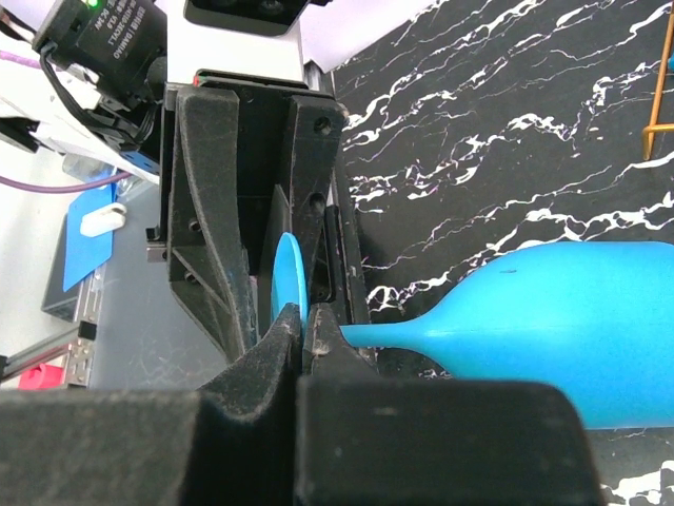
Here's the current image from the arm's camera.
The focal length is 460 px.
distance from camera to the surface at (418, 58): 57.7 cm
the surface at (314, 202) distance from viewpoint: 20.0 cm
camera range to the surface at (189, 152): 17.1 cm
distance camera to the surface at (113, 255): 84.6 cm
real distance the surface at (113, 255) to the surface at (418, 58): 63.8 cm
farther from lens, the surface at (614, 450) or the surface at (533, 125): The surface at (533, 125)
